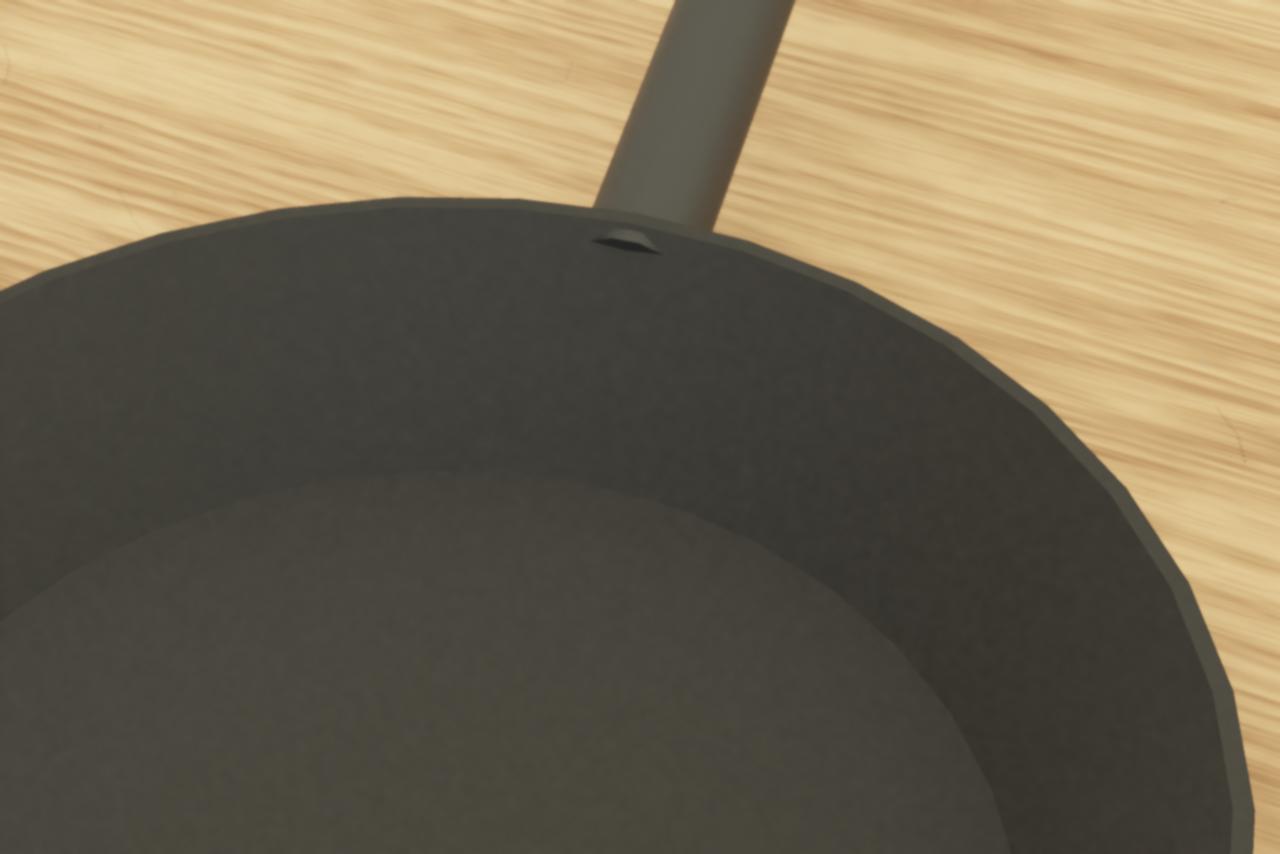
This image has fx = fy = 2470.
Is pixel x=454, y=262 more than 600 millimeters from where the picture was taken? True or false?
false

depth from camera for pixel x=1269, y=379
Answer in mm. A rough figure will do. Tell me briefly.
The distance between the lens and pixel x=1269, y=379 is 462 millimeters.

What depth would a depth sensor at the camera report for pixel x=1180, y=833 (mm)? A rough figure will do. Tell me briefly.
Pixel x=1180, y=833 is at a depth of 344 millimeters.

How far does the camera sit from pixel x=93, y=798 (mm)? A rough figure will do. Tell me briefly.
In camera coordinates, pixel x=93, y=798 has a depth of 390 millimeters.

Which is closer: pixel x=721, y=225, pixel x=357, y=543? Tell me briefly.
In the comparison between pixel x=721, y=225 and pixel x=357, y=543, the closer to the camera is pixel x=357, y=543.

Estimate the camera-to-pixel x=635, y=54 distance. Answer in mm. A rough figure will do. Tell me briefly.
Relative to the camera, pixel x=635, y=54 sits at a depth of 539 millimeters.

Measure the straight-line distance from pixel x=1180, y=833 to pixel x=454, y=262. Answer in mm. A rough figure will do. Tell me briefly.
From pixel x=1180, y=833 to pixel x=454, y=262 it is 163 millimeters.

